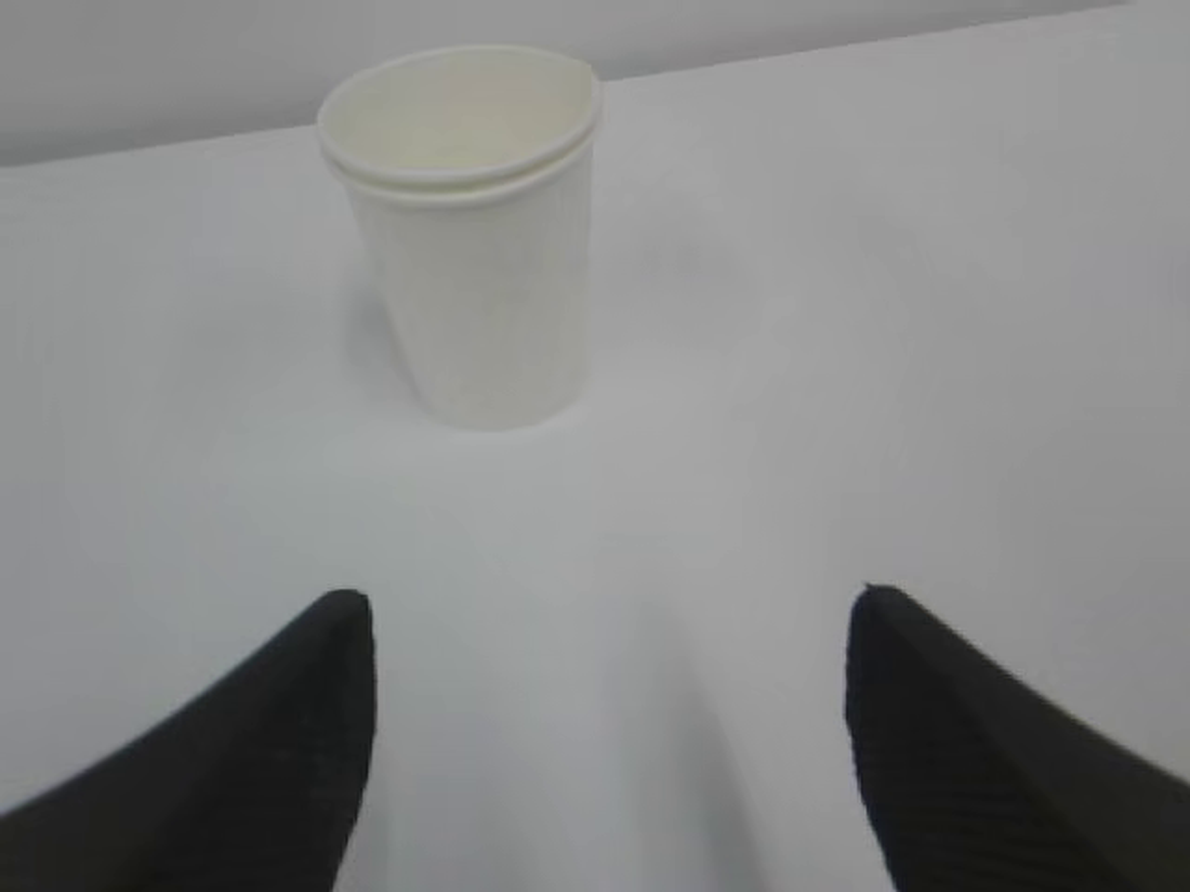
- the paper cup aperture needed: 5.6 centimetres
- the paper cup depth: 21.1 centimetres
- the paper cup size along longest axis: 10.1 centimetres
